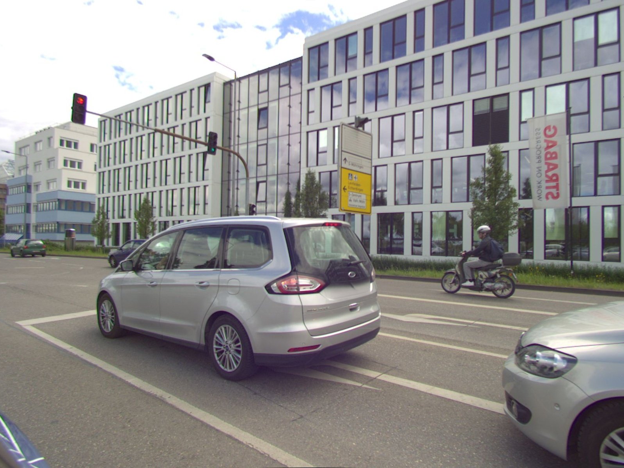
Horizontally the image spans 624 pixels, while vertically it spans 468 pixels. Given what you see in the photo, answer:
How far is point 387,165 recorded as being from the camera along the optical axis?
28.5m

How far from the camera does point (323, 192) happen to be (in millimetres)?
26203

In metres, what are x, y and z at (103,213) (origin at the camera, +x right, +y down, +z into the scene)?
(-23.96, -2.29, 44.91)

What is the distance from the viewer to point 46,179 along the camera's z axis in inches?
2691

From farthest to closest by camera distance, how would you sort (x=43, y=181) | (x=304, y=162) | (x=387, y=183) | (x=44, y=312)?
(x=43, y=181) > (x=304, y=162) > (x=387, y=183) > (x=44, y=312)

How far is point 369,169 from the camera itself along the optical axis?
1681 cm

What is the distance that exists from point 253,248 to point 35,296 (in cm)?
879

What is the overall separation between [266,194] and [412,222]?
15.3 metres

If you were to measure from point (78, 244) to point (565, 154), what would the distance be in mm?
71780

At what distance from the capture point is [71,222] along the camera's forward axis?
65.3 meters

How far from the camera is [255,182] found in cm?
3870

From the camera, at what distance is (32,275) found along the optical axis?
16190mm

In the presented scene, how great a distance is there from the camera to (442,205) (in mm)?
26088

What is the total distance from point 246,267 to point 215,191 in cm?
3795

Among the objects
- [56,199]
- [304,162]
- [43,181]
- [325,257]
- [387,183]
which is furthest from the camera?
[43,181]

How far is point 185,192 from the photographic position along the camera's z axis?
42697 mm

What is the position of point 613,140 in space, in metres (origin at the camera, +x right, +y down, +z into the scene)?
(16.27, -4.92, 20.93)

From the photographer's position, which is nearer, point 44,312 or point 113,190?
point 44,312

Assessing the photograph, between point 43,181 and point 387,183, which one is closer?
point 387,183

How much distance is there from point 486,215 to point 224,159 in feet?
97.5

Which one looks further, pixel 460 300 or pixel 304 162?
pixel 304 162

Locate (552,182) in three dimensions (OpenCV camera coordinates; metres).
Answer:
(10.49, -2.17, 16.91)

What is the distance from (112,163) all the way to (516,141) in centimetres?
4865
